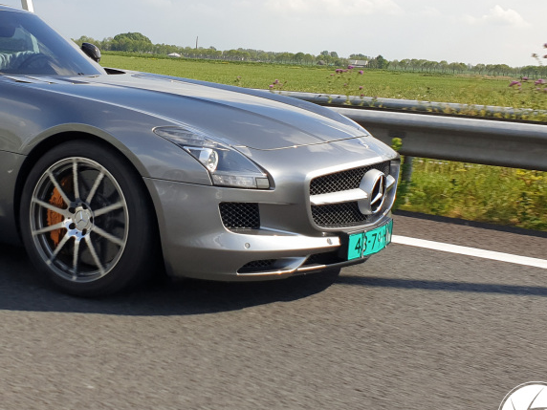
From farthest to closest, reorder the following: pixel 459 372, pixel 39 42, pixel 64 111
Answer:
pixel 39 42
pixel 64 111
pixel 459 372

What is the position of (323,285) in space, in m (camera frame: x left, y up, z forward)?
(-0.25, -0.40, 4.71)

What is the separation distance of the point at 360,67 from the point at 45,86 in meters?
9.41

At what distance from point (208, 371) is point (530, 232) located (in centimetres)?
367

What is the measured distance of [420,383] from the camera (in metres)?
3.45

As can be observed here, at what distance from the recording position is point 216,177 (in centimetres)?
401

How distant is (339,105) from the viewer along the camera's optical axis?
443 inches

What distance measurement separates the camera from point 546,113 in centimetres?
968

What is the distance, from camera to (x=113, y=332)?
12.4 feet

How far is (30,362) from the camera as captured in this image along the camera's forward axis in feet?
11.0

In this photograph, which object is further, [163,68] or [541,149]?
[163,68]

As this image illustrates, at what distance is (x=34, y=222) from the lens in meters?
4.35

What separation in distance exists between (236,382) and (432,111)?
8.08 metres

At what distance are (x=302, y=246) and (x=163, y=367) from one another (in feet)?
3.19

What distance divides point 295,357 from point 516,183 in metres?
4.43

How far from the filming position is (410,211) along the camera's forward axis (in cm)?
703

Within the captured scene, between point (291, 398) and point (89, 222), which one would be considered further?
point (89, 222)

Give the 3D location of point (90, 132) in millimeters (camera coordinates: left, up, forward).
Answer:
(833, 330, 4208)

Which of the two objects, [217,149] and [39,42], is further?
[39,42]

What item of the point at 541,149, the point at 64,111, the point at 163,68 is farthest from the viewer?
the point at 163,68

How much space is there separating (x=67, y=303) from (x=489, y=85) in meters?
11.9

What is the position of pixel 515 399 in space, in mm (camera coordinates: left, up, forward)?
(-836, -673, 3382)

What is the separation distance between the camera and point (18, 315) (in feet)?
12.8
